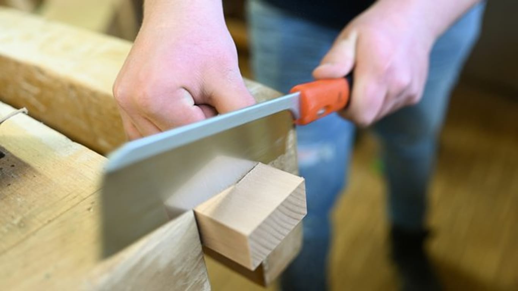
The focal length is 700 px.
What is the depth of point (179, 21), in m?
0.582
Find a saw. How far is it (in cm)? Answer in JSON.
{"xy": [203, 159], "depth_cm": 51.5}
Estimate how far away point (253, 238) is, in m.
0.510
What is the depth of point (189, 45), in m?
0.574
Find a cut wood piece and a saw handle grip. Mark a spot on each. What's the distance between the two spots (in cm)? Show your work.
Cut wood piece: pixel (252, 215), depth ≈ 51.9 cm
Saw handle grip: pixel (321, 97), depth ≈ 63.6 cm
Gap in the image plane ≈ 11.4 cm
Depth gap = 63.6 - 51.9 = 11.7 cm
Distance = √(gap in the image plane² + depth gap²) = √(11.4² + 11.7²) = 16.3 cm
